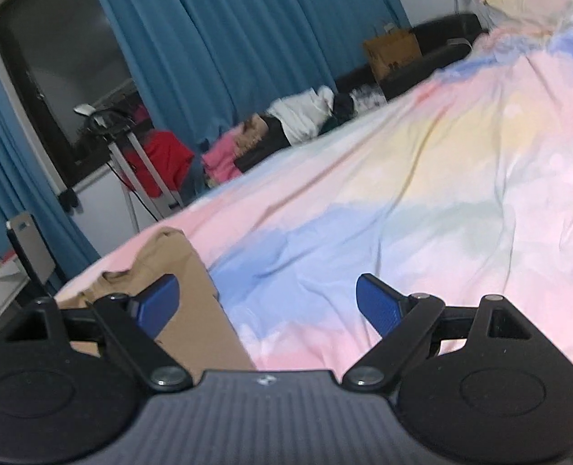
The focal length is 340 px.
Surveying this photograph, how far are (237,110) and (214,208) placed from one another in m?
1.203

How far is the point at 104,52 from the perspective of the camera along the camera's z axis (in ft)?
5.252

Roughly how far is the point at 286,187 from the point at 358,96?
3.829 ft

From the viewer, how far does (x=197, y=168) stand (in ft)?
5.425

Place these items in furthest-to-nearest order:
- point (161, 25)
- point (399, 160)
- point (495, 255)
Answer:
point (161, 25) > point (399, 160) > point (495, 255)

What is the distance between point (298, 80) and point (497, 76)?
132.5 cm

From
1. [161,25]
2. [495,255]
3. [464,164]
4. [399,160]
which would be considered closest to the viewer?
[495,255]

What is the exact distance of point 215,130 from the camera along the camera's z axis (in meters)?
1.696

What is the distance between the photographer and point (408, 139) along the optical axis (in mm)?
572

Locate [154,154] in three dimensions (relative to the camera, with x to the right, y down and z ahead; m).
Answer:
(-0.611, -0.353, 1.444)

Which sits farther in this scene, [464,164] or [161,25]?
[161,25]

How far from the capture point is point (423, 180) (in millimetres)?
459

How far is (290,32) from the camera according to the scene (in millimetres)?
1622

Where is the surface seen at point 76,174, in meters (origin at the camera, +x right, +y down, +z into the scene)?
(-1.332, -0.342, 1.817)

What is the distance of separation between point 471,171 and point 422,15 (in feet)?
5.770

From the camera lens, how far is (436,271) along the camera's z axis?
1.003ft

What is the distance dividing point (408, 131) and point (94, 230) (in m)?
1.910

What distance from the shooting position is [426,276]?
30.9 cm

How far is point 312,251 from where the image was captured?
45.5cm

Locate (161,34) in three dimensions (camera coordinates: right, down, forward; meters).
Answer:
(-0.661, -1.045, 1.477)

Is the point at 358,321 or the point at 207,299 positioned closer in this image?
the point at 358,321

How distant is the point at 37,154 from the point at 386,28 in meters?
2.272

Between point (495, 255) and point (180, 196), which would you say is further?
point (180, 196)
